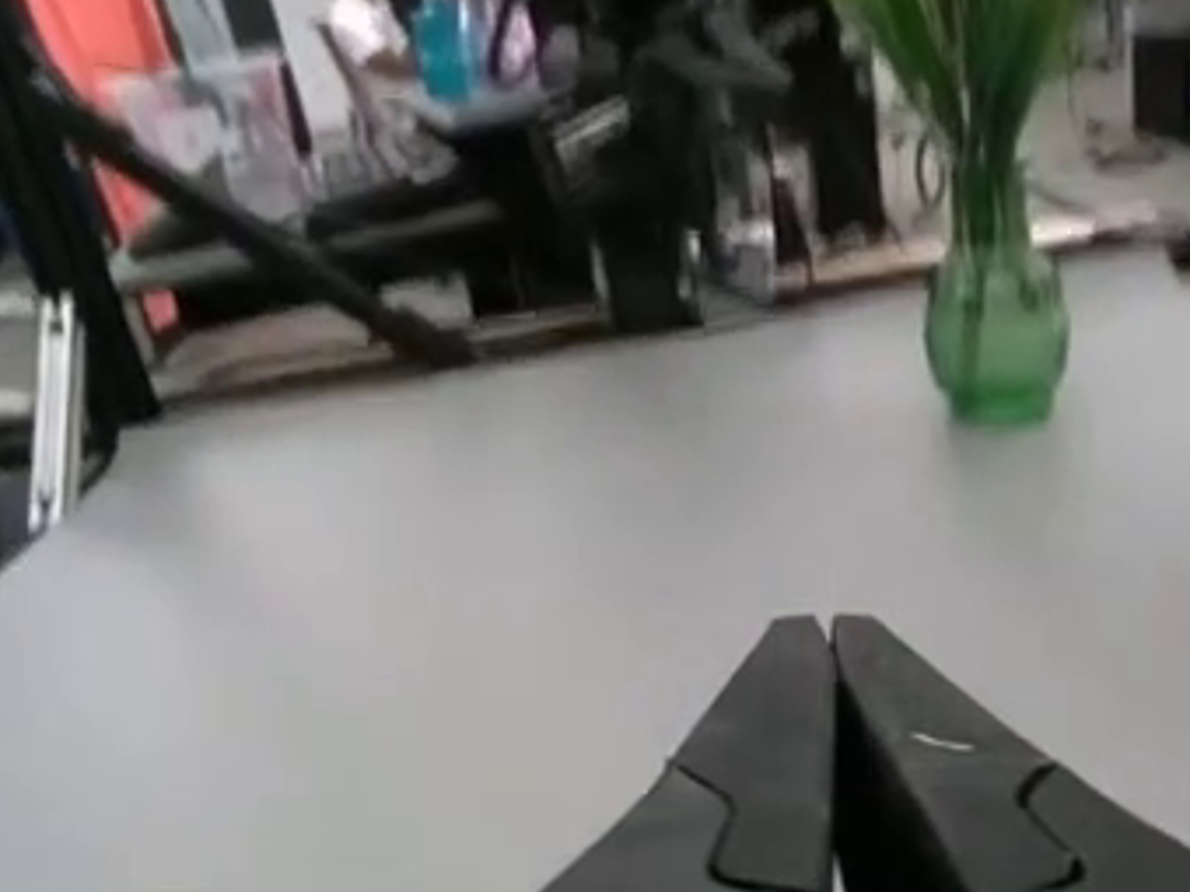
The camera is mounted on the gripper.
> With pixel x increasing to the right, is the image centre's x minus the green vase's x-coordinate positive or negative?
negative
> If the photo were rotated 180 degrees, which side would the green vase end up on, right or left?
left
